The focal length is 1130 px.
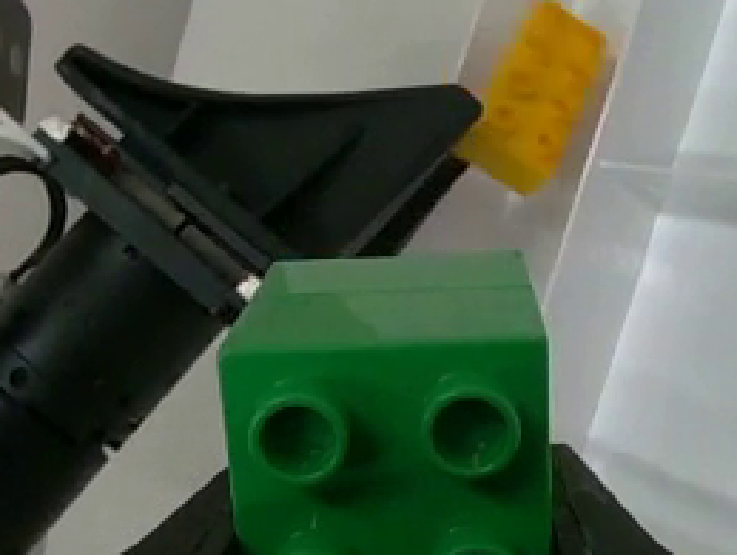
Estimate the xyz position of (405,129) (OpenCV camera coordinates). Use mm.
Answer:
(11, -44, 335)

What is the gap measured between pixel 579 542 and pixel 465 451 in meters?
0.016

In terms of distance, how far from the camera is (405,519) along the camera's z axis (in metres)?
0.117

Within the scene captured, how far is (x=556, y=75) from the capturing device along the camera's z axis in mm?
381

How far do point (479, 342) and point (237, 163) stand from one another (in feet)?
0.739

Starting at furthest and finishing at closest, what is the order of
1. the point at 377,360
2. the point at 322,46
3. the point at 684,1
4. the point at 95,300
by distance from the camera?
the point at 322,46, the point at 684,1, the point at 95,300, the point at 377,360

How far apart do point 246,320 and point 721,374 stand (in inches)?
9.28

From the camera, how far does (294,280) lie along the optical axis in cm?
14.2

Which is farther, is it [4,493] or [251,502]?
[4,493]

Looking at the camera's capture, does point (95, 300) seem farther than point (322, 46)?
No

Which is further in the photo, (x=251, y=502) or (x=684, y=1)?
(x=684, y=1)

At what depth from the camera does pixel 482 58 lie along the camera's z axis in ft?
1.373

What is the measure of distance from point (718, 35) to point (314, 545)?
298 mm

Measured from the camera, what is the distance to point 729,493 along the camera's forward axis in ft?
1.033

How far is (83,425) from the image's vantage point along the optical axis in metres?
0.330

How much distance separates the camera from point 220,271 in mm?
313

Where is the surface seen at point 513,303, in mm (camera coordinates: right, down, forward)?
(16, 3, 126)

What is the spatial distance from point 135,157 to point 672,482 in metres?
0.183

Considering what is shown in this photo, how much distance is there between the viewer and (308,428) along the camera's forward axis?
0.115m

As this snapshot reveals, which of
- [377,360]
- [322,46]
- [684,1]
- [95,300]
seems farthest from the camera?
[322,46]

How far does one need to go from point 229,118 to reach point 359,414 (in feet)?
0.751

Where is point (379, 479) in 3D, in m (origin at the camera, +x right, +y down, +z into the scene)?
(0.001, 0.021, 0.117)

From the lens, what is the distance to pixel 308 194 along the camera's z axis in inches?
12.99
